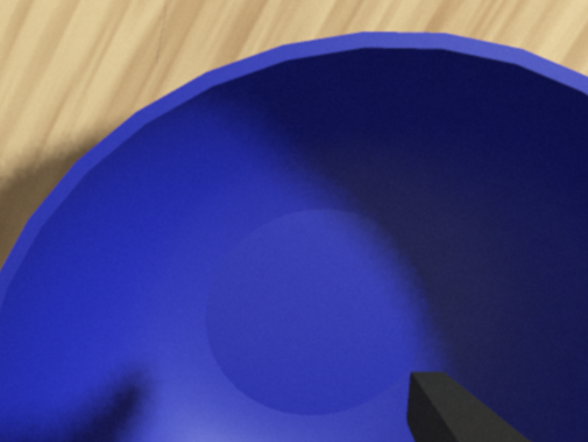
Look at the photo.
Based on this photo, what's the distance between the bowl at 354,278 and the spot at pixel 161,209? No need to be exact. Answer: About 7 cm, straight-line.
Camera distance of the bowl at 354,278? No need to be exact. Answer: Roughly 21 cm.
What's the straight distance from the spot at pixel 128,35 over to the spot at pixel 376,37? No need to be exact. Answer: Estimated: 9 cm.
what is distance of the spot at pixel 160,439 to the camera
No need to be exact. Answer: I'd estimate 21 cm.
